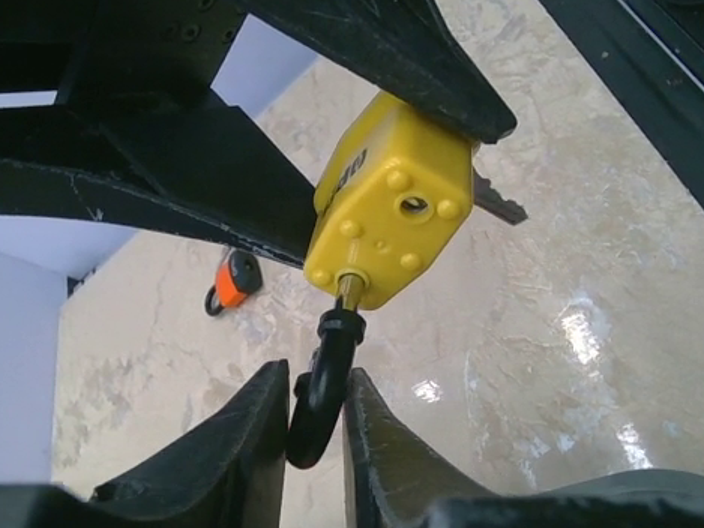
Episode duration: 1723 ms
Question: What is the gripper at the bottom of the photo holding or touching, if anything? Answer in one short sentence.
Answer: It is touching the black shackle of a yellow padlock.

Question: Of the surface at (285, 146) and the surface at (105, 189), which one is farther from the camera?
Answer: The surface at (285, 146)

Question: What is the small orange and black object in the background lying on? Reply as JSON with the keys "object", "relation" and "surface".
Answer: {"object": "orange and black object", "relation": "on", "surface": "shiny beige surface"}

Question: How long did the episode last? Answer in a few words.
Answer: 1723 ms

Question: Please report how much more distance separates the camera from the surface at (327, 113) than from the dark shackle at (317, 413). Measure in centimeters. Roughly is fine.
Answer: 45 cm

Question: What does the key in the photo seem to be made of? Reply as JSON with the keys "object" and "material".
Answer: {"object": "key", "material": "metal"}

